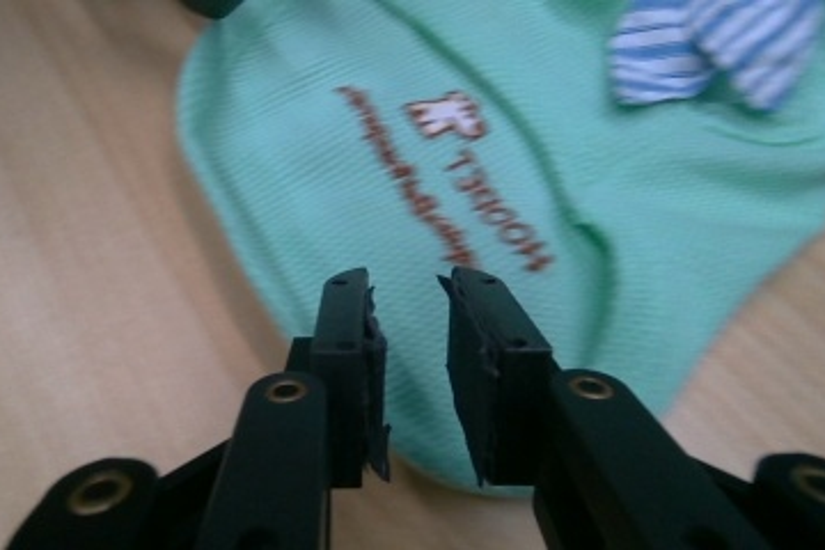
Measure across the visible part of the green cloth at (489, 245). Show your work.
Real span ≈ 16.5 cm
Endpoints: (232, 245), (803, 245)
Apparent span = 803 - 232 = 571 px
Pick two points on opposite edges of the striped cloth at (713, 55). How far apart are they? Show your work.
Real span ≈ 5.8 cm
Endpoints: (613, 55), (807, 55)
Apparent span = 807 - 613 = 194 px
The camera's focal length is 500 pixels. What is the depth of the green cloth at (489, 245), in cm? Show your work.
Distance from the camera = focal length * real span / apparent span = 500 * 16.5 / 571 = 14.4 cm
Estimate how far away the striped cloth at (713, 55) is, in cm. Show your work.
Distance from the camera = focal length * real span / apparent span = 500 * 5.8 / 194 = 14.9 cm
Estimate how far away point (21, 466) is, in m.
0.116
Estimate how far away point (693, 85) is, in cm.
15.6
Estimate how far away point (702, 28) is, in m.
0.155
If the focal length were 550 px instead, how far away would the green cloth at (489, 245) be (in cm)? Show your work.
Distance from the camera = focal length * real span / apparent span = 550 * 16.5 / 571 = 15.9 cm
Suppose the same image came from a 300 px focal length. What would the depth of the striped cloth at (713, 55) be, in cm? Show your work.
Distance from the camera = focal length * real span / apparent span = 300 * 5.8 / 194 = 9.0 cm
